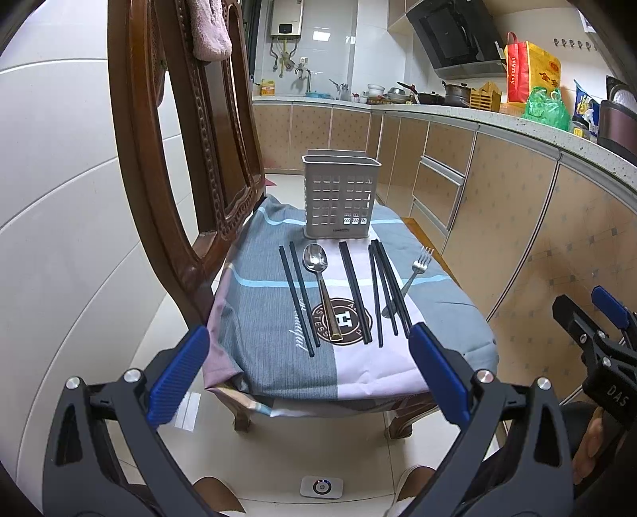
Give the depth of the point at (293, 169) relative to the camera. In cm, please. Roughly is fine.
233 cm
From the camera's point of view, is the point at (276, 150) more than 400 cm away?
No
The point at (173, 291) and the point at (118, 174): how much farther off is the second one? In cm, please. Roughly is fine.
31 cm
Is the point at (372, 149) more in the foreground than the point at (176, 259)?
No
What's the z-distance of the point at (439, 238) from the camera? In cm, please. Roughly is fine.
98 cm
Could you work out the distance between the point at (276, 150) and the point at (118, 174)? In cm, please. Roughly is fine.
190 cm
